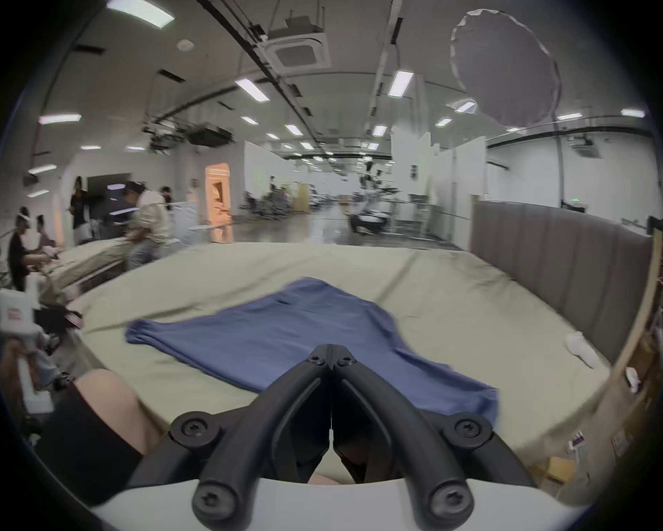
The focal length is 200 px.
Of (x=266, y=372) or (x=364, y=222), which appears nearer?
(x=266, y=372)

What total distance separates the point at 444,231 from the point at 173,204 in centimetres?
462.3

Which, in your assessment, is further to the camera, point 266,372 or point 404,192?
point 404,192

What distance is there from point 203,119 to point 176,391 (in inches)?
369.61

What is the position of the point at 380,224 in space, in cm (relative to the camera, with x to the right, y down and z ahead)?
(105.4, -88.2, 411.6)

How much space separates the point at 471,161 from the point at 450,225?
1.27 meters

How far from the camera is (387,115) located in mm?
5972

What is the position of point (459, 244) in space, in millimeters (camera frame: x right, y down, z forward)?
(2133, -342, 2852)

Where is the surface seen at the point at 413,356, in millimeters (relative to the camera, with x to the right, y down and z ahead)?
(150, 167, 320)

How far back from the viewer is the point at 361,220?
403.6 centimetres

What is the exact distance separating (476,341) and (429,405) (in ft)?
0.74

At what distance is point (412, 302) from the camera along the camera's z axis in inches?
21.39

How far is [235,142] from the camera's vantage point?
6.11 metres

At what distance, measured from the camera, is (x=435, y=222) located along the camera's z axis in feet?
12.63

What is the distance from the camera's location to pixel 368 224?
403.5 centimetres

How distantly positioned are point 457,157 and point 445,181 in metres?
0.64

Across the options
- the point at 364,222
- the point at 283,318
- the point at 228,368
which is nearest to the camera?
the point at 228,368

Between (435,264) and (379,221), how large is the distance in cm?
338.5

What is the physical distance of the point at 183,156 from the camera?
5.56 m

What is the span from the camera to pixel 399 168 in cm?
548.6

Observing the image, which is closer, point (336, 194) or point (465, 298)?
point (465, 298)

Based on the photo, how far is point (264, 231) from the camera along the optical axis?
481.6 cm

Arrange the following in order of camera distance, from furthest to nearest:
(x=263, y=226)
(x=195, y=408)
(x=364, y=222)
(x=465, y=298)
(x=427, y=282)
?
(x=263, y=226)
(x=364, y=222)
(x=427, y=282)
(x=465, y=298)
(x=195, y=408)
